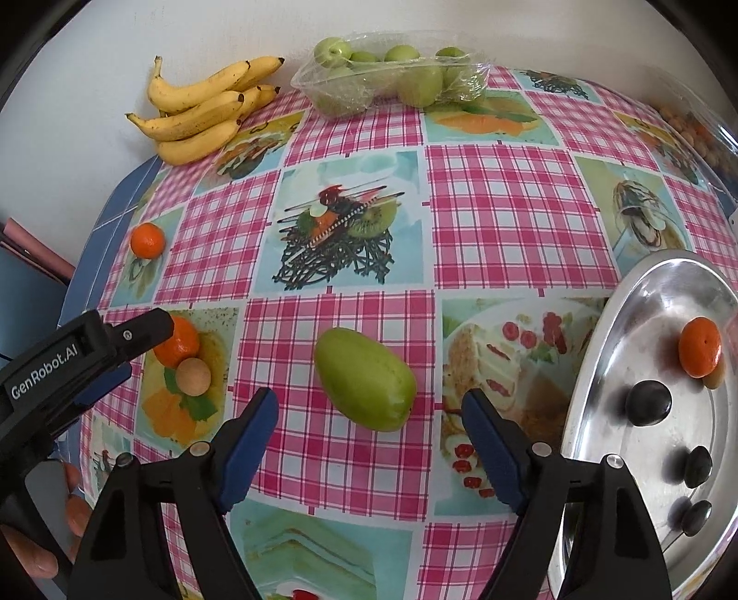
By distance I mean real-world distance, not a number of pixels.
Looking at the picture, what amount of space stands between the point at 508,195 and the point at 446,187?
43 mm

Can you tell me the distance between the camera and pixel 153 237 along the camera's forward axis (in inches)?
8.48

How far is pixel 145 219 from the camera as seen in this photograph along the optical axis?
0.904 ft

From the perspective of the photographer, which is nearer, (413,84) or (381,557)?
(381,557)

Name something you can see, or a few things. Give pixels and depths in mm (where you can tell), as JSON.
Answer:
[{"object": "green oval fruit", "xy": [365, 377], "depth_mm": 113}, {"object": "tangerine", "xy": [701, 346]}, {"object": "metal tray", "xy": [594, 369], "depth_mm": 89}]

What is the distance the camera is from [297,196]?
0.203 meters

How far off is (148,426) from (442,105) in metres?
0.386

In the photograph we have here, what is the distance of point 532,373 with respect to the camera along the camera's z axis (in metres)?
0.125

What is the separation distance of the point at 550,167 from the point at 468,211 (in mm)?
87

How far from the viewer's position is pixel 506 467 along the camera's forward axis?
2.63 inches

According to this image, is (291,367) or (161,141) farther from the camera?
(161,141)

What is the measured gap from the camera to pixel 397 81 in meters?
0.179

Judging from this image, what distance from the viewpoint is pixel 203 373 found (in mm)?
157

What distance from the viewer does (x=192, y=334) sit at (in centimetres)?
16.7

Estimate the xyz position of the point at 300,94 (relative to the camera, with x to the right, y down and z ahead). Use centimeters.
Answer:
(-8.9, -29.6, 28.4)

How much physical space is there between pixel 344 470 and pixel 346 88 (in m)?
0.281

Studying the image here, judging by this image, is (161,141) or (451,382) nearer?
(451,382)

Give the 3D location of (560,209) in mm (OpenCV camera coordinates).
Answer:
(129, -72, 147)
